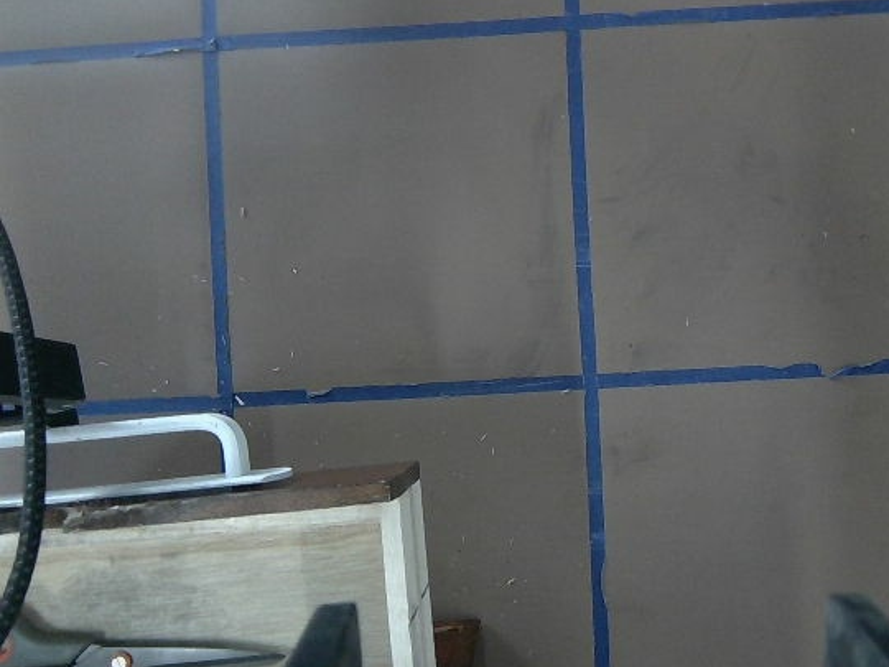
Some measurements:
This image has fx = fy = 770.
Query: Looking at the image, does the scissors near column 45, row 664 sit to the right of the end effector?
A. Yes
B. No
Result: B
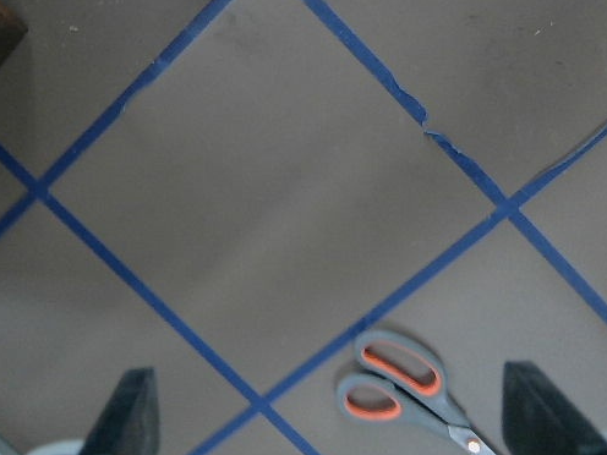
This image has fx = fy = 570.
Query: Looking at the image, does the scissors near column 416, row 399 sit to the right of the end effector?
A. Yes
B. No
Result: A
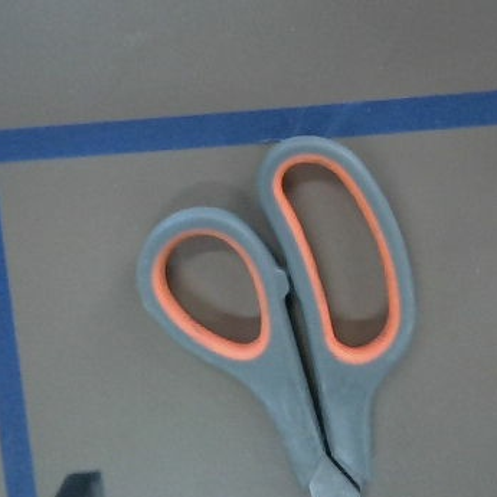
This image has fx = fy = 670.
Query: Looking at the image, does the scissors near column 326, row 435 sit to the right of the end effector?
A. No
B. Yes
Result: B
